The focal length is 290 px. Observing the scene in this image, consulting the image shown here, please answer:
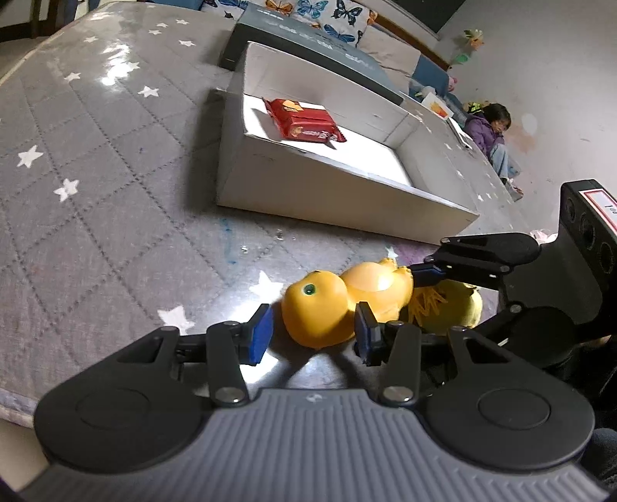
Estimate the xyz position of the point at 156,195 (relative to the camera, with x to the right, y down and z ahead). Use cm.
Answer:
(-11.1, -3.2, 17.9)

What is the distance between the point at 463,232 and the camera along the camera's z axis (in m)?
0.387

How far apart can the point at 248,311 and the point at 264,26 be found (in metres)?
0.354

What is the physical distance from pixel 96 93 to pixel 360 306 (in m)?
0.303

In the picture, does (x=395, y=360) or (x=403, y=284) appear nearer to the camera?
(x=395, y=360)

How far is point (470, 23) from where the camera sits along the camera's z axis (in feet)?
6.626

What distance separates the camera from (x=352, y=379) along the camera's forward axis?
7.04 inches

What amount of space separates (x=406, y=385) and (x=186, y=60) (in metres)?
0.400

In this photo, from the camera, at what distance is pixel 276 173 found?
0.183 meters

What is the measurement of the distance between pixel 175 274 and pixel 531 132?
2.582m

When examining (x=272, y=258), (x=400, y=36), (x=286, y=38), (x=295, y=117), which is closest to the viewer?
(x=272, y=258)

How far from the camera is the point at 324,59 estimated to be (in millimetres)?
326

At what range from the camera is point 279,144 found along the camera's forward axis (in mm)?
162

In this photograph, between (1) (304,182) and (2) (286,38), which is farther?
(2) (286,38)

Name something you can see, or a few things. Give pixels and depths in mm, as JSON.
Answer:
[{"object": "dark grey lid", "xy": [308, 42], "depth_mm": 341}, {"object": "desk", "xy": [115, 192], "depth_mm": 163}]

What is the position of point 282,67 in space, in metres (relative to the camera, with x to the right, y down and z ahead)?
(-0.035, -0.194, 0.277)

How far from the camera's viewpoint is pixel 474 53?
2.056 metres

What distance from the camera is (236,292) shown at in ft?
0.571
